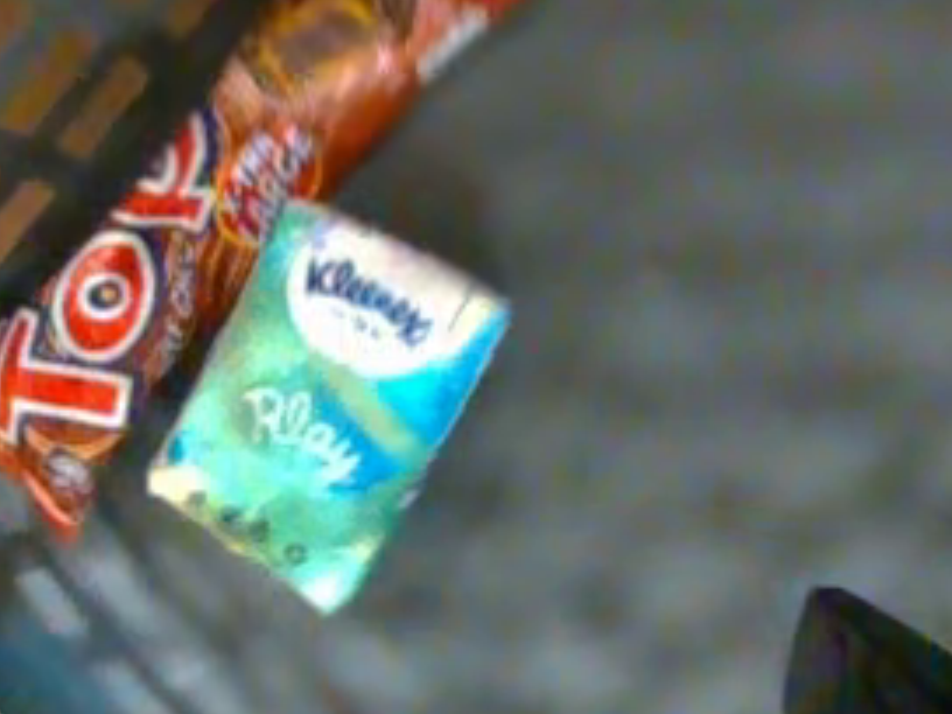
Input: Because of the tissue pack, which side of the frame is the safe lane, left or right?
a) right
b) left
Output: a) right
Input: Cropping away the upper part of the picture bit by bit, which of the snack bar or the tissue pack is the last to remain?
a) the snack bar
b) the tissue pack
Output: b) the tissue pack
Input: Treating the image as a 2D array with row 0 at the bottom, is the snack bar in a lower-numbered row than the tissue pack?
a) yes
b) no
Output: b) no
